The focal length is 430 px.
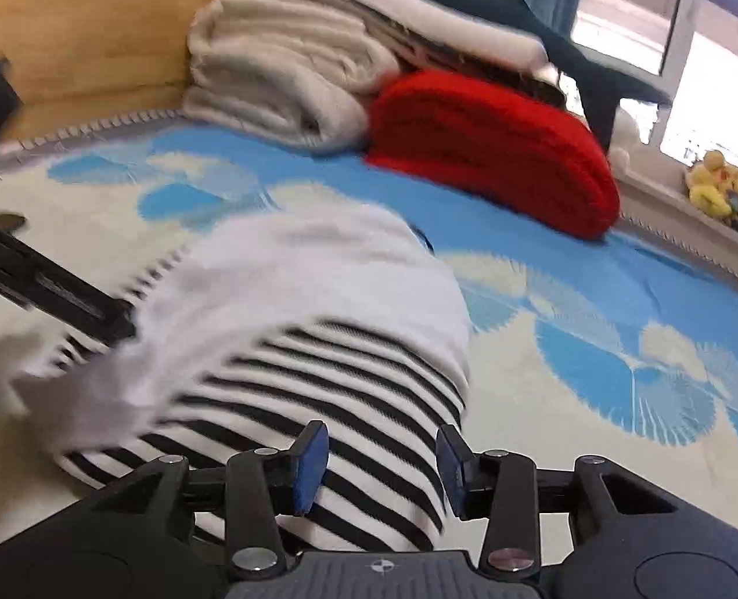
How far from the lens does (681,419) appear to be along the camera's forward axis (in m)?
0.373

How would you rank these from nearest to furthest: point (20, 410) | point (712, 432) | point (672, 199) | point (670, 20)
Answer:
point (20, 410) < point (712, 432) < point (672, 199) < point (670, 20)

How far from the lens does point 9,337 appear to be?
0.930 ft

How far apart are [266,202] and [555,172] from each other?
0.585m

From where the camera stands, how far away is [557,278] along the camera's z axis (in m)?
0.635

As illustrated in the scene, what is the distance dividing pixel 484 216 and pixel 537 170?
6.66 inches

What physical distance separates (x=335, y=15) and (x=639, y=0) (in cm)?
181.0

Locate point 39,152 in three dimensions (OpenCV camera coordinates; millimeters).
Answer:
(-724, -339, 720)

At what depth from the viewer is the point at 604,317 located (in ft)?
1.801

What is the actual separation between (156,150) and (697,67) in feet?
7.975

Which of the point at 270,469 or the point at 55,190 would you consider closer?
the point at 270,469

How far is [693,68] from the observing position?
1.557 metres

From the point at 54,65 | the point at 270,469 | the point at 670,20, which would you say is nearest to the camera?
the point at 270,469

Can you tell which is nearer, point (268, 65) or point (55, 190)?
point (55, 190)

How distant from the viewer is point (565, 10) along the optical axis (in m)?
1.539

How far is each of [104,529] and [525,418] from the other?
32.8 cm

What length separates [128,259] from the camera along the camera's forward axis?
16.84 inches

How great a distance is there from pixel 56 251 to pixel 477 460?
523mm

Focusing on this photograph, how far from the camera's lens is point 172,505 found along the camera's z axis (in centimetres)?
6.8

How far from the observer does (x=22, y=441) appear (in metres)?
0.198

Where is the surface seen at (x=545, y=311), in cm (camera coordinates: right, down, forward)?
(22.3, 1.4, 52.2)

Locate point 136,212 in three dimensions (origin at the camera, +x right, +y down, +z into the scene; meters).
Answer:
(-0.325, -0.127, 0.544)

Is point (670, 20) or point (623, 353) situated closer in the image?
point (623, 353)
